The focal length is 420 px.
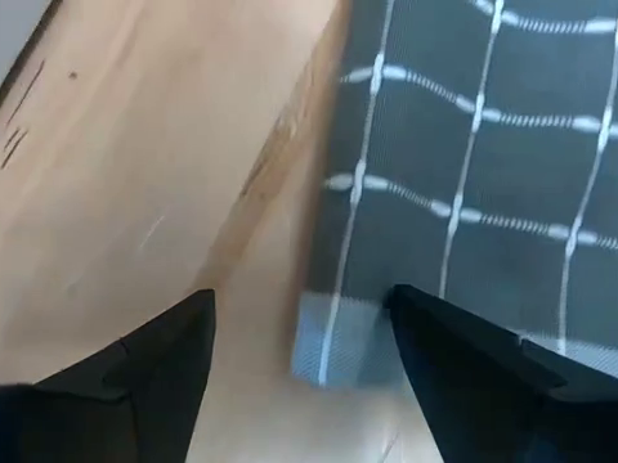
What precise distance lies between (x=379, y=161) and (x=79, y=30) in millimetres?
103

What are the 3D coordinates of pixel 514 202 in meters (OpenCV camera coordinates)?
(0.058, -0.008, 0.124)

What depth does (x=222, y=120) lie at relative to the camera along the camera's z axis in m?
0.13

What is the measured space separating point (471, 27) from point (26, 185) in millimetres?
143

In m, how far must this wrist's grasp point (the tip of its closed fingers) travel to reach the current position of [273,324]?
0.02

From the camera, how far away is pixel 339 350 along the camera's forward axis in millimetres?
113

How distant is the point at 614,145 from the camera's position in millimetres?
126

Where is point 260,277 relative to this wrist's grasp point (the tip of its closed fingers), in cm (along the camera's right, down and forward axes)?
(-1.4, -0.7, 1.1)

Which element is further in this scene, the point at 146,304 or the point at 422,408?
the point at 146,304

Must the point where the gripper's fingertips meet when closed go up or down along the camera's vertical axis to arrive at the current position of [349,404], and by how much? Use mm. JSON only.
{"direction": "down", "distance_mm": 29}

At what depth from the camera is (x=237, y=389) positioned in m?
0.12

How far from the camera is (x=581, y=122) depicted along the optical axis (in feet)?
0.42

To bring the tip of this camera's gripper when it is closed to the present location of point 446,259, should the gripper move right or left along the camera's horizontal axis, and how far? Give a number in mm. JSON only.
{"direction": "right", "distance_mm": 38}

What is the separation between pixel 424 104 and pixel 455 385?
0.256 feet

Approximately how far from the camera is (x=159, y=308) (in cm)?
11.7

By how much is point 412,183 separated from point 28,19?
0.414 ft

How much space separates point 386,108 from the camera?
0.394ft

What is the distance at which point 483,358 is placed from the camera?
2.86 inches

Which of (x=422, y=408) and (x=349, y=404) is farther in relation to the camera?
(x=349, y=404)

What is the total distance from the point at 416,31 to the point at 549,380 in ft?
0.33

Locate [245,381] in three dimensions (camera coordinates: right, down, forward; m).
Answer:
(-0.018, 0.043, 0.117)

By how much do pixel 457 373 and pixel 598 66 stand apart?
0.11 metres

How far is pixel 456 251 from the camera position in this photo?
121 mm

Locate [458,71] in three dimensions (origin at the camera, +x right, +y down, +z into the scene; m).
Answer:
(0.044, -0.047, 0.127)

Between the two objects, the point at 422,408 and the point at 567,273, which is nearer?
the point at 422,408
